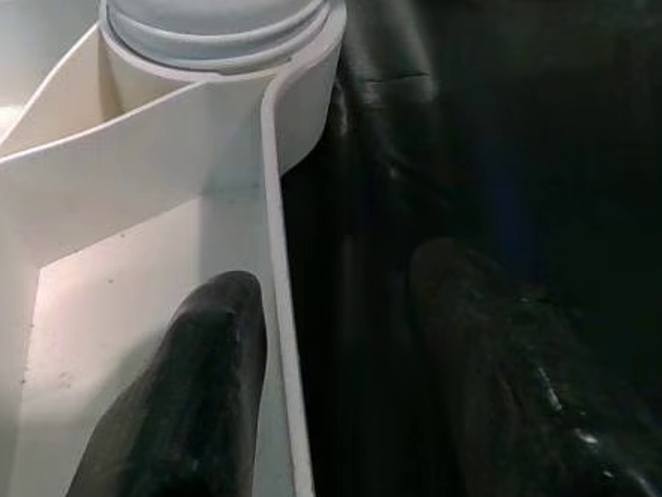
Q1. how far is point (334, 15) from point (418, 256) in real life
A1. 7.4 cm

Q2. So how much further back is point (241, 111) than point (460, 250), then?
A2. 4.1 cm

Q3. Say how far point (189, 249) is from point (241, 111).
A3. 3.7 cm

Q4. What's the z-distance of point (334, 15) from the camera?
A4. 14.6 cm

